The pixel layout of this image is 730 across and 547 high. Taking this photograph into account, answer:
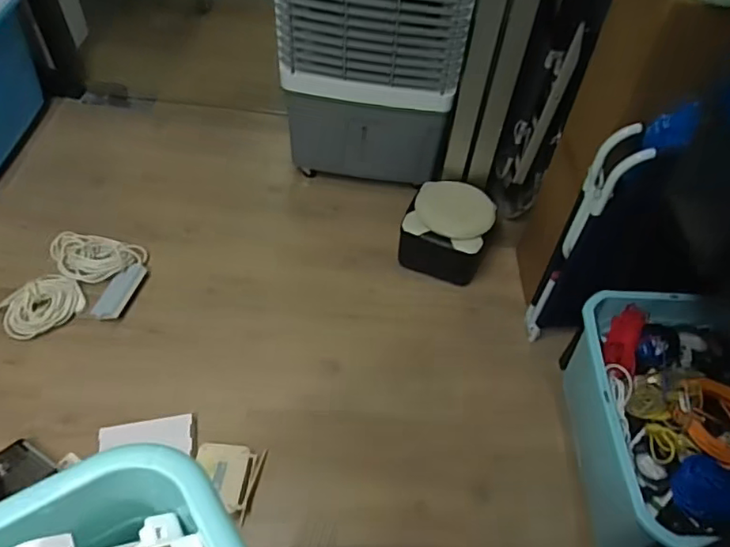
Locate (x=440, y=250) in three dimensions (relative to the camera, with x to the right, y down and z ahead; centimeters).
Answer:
(24.2, -7.2, 175.4)

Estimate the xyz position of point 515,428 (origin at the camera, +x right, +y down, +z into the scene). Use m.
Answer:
(0.428, 0.442, 1.537)

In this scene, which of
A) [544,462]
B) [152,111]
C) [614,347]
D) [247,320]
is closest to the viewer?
[614,347]

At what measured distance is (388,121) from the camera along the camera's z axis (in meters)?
1.812

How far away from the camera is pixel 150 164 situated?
2159mm

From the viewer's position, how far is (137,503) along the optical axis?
0.461 m

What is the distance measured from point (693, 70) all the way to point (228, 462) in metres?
1.399

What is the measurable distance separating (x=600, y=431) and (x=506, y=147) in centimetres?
95.0

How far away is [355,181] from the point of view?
211.8cm

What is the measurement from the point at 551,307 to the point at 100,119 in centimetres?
188.2

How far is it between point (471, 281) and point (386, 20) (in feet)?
2.769

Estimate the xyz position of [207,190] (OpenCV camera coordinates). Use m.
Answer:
(-0.575, -0.304, 2.079)

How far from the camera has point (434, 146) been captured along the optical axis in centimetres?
184.8

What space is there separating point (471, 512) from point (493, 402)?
1.006 ft

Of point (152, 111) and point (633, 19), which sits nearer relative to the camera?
point (633, 19)

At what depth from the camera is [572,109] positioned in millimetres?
1521

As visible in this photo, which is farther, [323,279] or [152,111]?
[152,111]

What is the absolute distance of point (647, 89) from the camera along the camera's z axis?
1.196 metres

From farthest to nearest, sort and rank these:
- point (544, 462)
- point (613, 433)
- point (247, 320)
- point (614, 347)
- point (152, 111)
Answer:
point (152, 111) > point (247, 320) > point (544, 462) > point (614, 347) > point (613, 433)

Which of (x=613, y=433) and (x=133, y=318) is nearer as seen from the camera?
(x=613, y=433)

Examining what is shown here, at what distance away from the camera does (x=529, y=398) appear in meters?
1.582

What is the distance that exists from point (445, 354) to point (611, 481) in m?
0.599

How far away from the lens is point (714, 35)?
102.2 centimetres
